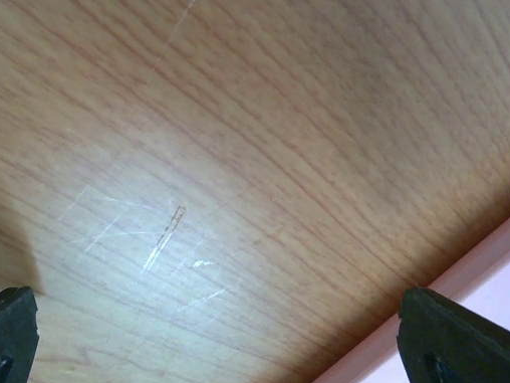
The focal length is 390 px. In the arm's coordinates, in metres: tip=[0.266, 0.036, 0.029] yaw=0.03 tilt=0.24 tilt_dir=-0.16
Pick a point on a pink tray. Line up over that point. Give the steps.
Pink tray: pixel (494, 279)
Where the gripper would land: (204, 267)
Offset right in the picture ~ 0.085 m
Offset up in the picture ~ -0.009 m
Picture right, in the arm's axes = (cos(yaw), sin(yaw)) = (cos(0.03), sin(0.03)) = (1.000, 0.030)
Picture up, in the arm's axes = (-sin(yaw), cos(yaw)) = (-0.030, 1.000)
Move = offset right * picture right + offset up * picture up = 0.085 * (1.000, 0.030) + (-0.009) * (-0.030, 1.000) = (0.085, -0.006) m
Goal = tip + move = (0.266, 0.036) + (0.085, -0.006) = (0.351, 0.030) m
Distance to move = sqrt(0.085**2 + (-0.006)**2) = 0.085 m
Lined up before moving (within 0.02 m)? 0.085 >= 0.02, so no
